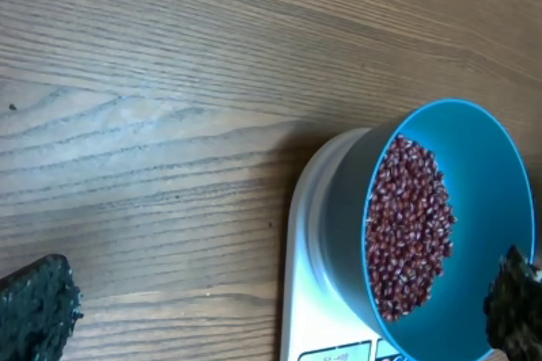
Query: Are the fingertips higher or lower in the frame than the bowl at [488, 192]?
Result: lower
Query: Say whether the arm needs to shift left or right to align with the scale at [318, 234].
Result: right
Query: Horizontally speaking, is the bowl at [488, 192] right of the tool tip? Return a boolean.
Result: true
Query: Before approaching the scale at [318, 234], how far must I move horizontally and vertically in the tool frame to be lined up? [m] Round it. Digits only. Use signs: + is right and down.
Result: 0.02, 0.12
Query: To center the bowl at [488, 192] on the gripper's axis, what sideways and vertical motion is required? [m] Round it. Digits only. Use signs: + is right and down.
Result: 0.15, 0.12
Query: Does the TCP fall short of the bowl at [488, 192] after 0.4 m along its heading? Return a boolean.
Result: false
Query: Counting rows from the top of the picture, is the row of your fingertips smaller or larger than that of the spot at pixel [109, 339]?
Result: smaller
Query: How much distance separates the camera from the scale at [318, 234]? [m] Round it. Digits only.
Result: 0.29
